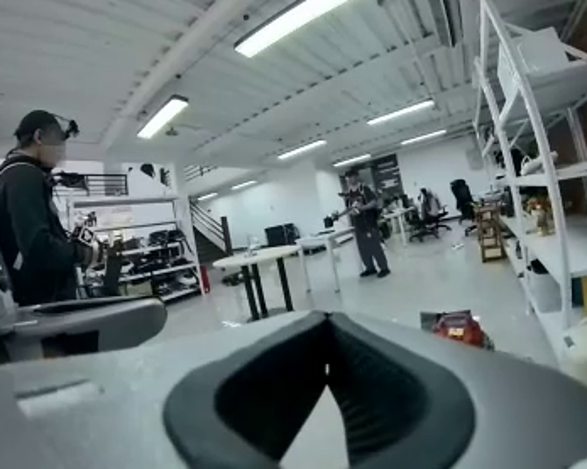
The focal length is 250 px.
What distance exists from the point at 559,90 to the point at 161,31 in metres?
3.012

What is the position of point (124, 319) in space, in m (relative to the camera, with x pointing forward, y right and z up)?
(0.150, -0.107, -0.056)

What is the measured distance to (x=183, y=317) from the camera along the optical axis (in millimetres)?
3479

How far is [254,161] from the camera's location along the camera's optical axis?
5.043 metres

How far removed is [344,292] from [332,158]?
3.097 metres

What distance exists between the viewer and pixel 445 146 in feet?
15.825

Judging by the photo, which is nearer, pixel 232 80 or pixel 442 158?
pixel 232 80

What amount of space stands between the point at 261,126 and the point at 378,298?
3.374m

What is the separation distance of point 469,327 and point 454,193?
5.051m

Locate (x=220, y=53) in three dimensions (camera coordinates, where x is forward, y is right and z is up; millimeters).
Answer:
(2252, -839, 1873)

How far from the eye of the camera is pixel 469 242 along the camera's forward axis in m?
4.029

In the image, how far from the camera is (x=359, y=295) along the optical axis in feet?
10.197

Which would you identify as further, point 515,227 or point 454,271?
point 454,271

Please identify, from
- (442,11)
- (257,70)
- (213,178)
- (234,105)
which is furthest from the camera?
(213,178)

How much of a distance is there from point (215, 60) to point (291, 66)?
0.952 metres

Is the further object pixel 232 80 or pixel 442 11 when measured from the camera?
pixel 232 80

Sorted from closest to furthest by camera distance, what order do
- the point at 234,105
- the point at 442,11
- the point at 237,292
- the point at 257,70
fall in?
the point at 442,11 < the point at 257,70 < the point at 234,105 < the point at 237,292

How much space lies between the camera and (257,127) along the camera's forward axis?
426.0 cm

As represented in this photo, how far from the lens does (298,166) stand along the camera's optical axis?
16.844 feet

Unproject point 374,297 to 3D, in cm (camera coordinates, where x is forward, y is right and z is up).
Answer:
(292.8, 94.2, -76.5)

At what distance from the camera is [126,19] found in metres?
1.503

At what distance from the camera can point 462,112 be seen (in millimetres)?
4189

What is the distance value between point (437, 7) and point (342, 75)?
1657mm
